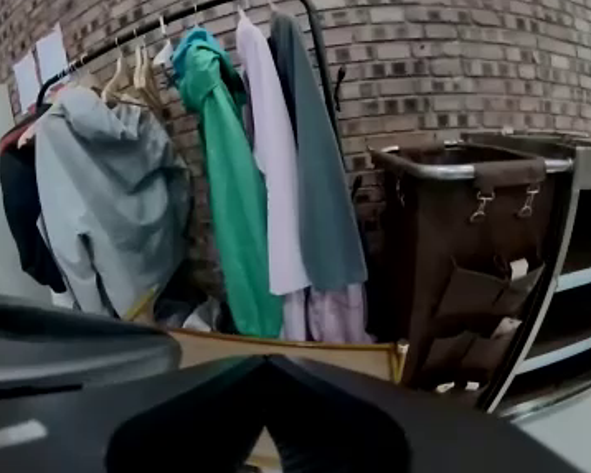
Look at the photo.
Depth-wise, pixel <314, 89> or the brown fabric cart near <456, 243>: which comes first?
Answer: pixel <314, 89>
I'd like the distance from the camera to pixel <297, 259>. Give it in millimeters.
Answer: 508
Find the depth of pixel <174, 162>. Give it in millimeters.
Answer: 825
What's the depth to pixel <340, 243>, in millimeters?
Answer: 463
What depth would a depth sensor at the camera report for pixel <258, 292>, in millimeters?
Answer: 568
What depth does the camera see pixel <297, 157> at, in millimeters?
Answer: 453
